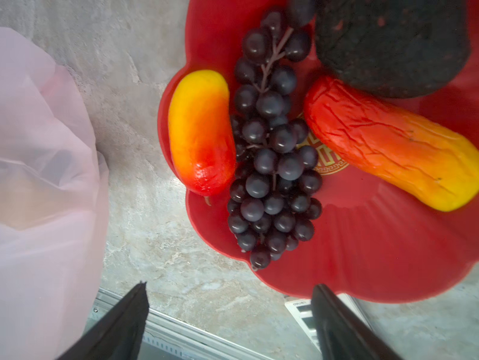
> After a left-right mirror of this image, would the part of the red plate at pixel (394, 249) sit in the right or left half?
left
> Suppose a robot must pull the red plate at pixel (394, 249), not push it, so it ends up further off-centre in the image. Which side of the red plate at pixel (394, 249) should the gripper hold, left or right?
right
